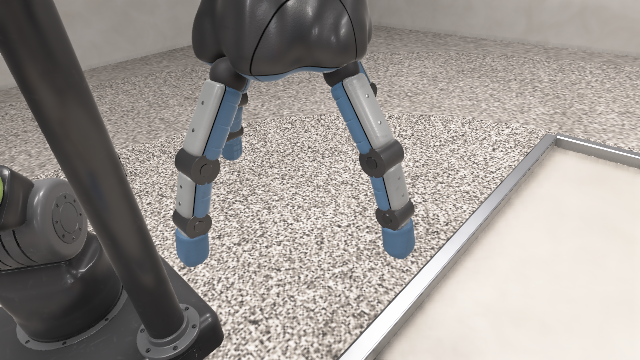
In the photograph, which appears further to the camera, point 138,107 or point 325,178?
point 138,107

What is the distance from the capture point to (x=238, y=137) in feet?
1.006

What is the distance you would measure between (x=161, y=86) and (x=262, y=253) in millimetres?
3137

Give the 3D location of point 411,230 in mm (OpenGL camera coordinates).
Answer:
(52, -29, -205)

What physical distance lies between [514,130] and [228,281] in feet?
7.870

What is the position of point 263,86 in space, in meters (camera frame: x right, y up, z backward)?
(-0.621, 1.027, -3.990)

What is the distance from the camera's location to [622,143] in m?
2.573

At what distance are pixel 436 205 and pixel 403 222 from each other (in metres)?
2.005

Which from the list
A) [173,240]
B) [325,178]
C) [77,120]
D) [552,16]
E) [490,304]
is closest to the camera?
[77,120]

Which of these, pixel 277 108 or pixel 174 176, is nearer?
pixel 174 176

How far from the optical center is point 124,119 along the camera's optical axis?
3416mm

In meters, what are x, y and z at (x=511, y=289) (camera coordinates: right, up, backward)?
(0.317, -0.181, -0.601)

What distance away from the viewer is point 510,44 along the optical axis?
4887 mm

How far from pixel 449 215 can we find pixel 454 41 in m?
4.008

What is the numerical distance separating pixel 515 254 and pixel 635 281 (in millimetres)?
179

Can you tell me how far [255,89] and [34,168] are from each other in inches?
81.81

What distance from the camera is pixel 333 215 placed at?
2074 millimetres

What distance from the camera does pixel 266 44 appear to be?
0.537 feet

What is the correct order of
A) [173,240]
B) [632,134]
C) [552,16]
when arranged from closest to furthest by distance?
[173,240] < [632,134] < [552,16]

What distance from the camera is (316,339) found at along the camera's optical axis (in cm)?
143.8

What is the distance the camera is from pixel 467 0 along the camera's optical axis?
517.2 cm

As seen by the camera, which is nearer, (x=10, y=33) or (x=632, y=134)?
(x=10, y=33)

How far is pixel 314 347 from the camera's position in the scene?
4.627 feet
